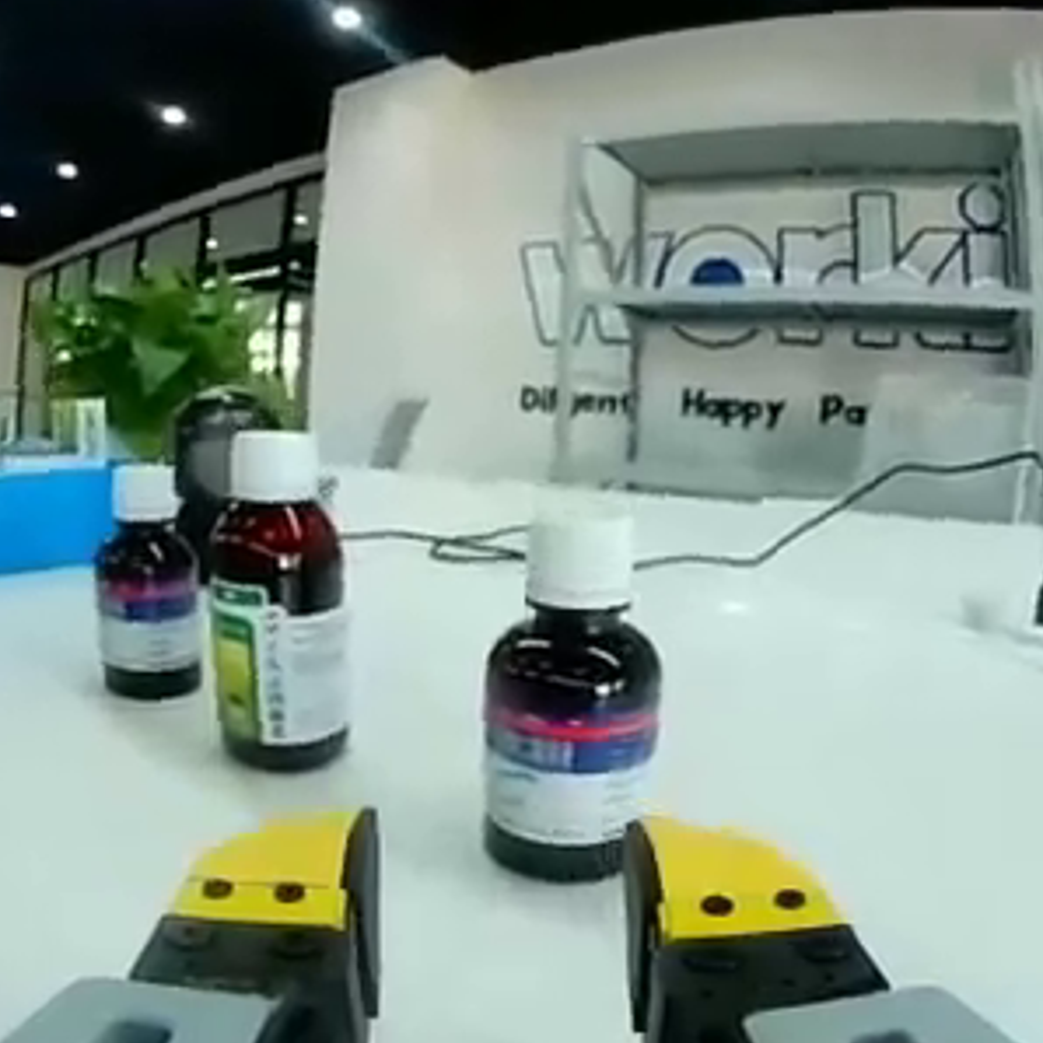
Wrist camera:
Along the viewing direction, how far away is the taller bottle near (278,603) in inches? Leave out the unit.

8.9

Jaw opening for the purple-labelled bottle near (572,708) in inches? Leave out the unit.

1.8

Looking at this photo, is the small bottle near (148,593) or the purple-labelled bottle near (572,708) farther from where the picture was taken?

small bottle

